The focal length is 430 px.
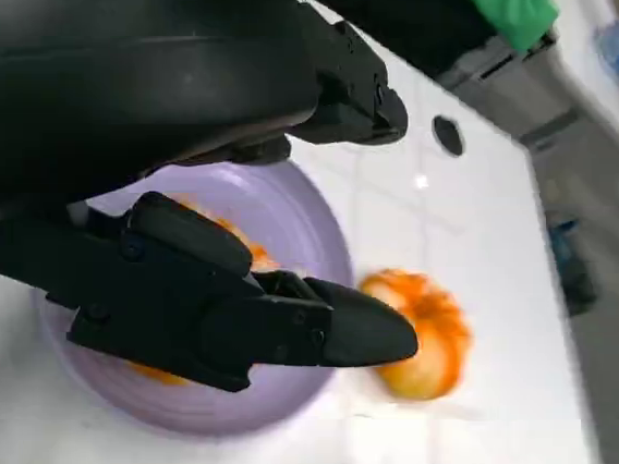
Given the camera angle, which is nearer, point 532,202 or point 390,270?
point 390,270

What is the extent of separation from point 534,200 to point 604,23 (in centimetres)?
79.4

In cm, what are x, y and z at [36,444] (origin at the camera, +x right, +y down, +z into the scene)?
(-12.3, 9.7, 19.7)

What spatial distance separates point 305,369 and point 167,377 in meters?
0.08

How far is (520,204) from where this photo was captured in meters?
0.56

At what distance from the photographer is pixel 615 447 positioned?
1.57 meters

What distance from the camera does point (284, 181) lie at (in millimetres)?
318

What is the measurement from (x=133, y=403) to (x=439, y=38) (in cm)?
68.1

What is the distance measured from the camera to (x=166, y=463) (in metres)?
0.22

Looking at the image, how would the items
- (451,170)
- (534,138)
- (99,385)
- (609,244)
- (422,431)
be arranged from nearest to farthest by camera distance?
1. (99,385)
2. (422,431)
3. (451,170)
4. (534,138)
5. (609,244)

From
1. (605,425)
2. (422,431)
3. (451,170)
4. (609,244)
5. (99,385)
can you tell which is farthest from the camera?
(609,244)

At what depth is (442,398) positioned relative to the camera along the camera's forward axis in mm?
350

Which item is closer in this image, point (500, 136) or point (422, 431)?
point (422, 431)

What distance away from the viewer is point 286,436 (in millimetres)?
264

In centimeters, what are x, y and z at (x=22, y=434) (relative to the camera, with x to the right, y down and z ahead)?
(-12.9, 9.1, 19.6)

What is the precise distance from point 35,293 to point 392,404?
0.801 ft

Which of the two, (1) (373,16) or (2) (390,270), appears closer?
(2) (390,270)

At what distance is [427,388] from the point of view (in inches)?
11.97

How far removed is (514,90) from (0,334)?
2.46m

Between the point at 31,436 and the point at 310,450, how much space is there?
0.499 ft

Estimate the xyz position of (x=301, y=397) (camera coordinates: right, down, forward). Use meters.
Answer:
(-0.005, 0.096, 0.248)

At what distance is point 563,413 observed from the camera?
1.437ft

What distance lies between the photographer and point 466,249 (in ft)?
1.48
